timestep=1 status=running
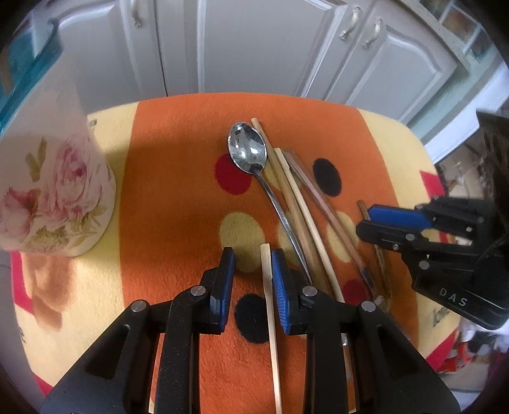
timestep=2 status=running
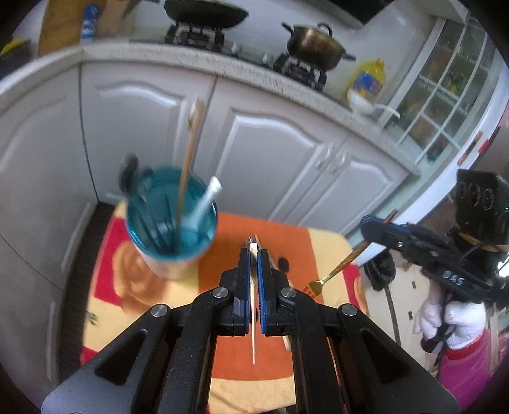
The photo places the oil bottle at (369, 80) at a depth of 28.5 inches.
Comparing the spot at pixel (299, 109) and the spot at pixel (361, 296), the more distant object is the spot at pixel (299, 109).
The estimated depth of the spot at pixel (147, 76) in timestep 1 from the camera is 13.8 inches.
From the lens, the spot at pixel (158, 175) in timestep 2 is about 9.6 inches away.
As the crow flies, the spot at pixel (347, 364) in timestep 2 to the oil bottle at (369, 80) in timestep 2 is 45.2 inches.
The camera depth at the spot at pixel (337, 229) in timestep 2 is 39.9 inches.
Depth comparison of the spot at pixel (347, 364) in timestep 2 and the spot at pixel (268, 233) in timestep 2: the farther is the spot at pixel (268, 233) in timestep 2.
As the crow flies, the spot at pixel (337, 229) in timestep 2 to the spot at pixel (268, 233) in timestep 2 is 29.0 inches.
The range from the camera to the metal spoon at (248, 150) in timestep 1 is 5.6 inches.
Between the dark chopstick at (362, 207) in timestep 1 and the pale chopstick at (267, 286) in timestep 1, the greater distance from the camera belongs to the dark chopstick.
